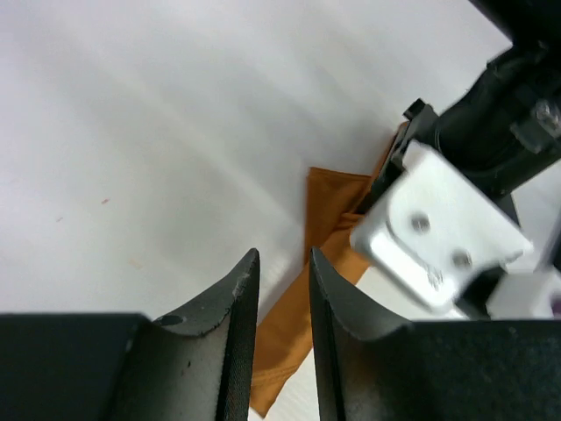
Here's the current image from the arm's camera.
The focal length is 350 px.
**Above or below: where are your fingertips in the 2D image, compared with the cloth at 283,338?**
Above

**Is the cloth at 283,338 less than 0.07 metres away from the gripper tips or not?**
No

